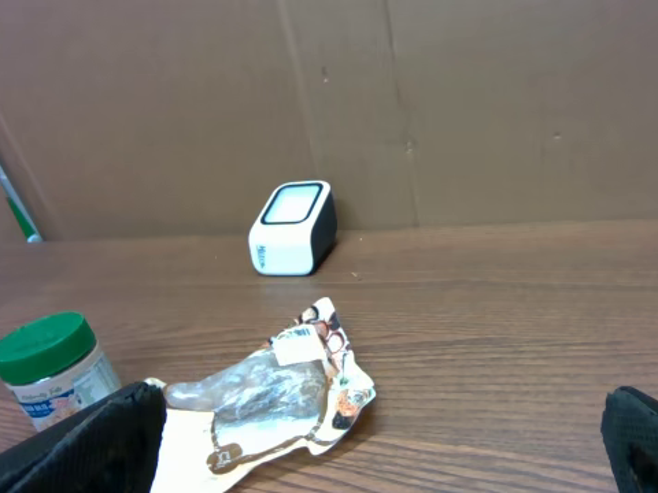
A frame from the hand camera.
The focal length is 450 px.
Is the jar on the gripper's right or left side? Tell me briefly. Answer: The answer is left.
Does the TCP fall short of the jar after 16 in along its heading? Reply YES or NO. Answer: NO.
